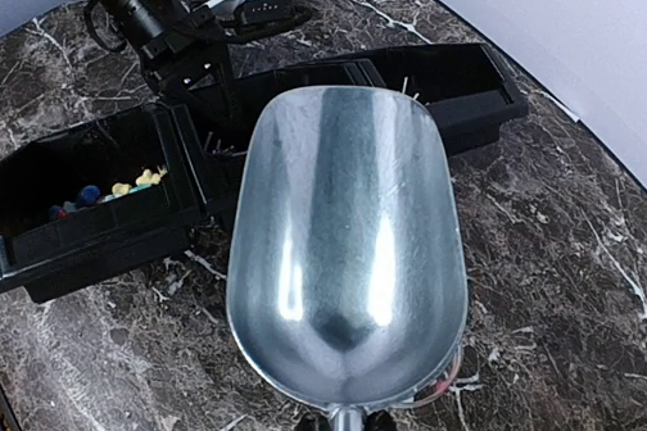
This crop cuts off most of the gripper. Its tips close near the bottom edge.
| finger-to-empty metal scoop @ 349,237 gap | 49 mm |
